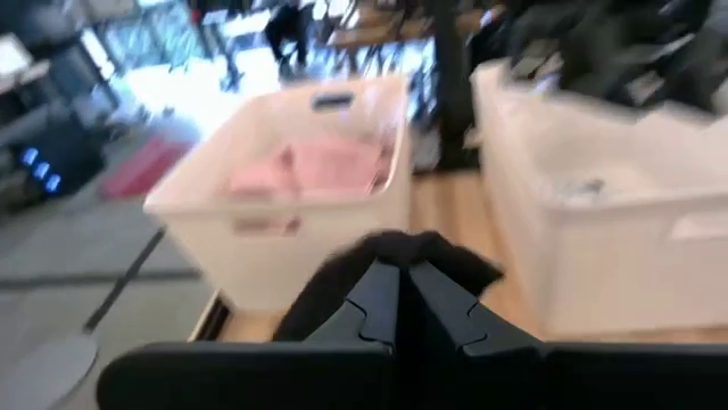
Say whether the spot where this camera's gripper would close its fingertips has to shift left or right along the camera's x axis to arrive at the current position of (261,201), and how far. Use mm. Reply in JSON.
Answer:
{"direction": "left", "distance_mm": 120}

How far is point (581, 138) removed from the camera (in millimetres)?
619

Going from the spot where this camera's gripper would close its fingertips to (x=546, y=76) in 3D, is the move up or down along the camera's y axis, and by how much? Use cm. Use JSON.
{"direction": "up", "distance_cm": 12.5}

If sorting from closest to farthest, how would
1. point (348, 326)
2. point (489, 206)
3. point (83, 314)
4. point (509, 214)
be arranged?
point (348, 326), point (509, 214), point (489, 206), point (83, 314)

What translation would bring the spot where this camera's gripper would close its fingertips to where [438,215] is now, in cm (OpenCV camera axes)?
(11.5, -0.6, 54.2)

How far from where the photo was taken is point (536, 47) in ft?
0.931

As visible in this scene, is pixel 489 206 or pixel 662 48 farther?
pixel 489 206

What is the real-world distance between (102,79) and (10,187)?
1.283m

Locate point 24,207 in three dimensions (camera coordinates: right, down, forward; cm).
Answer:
(-265.1, -0.5, 281.6)

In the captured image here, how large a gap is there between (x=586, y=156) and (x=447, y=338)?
68.8cm

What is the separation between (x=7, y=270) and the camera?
2224 millimetres

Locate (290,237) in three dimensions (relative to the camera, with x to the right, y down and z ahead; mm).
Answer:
(-84, 32, 403)

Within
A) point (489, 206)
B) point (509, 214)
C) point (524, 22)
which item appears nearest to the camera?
point (524, 22)

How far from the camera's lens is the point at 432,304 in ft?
0.243

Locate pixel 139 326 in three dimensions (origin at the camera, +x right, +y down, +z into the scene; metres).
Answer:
(-1.049, 0.541, 1.677)

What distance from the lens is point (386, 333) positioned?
0.063 metres

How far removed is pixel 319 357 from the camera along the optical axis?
35mm

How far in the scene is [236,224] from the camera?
1.318ft

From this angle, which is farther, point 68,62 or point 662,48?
point 68,62

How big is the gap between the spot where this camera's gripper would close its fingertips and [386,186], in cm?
25.3

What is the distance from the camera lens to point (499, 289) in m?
0.503

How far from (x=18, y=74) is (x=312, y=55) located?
233.0 centimetres

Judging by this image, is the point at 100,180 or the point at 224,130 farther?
the point at 100,180

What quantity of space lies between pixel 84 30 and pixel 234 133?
3.784 meters

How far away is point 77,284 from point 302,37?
2852 millimetres

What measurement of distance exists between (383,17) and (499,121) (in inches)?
70.68

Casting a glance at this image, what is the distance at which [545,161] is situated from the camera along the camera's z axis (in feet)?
2.120
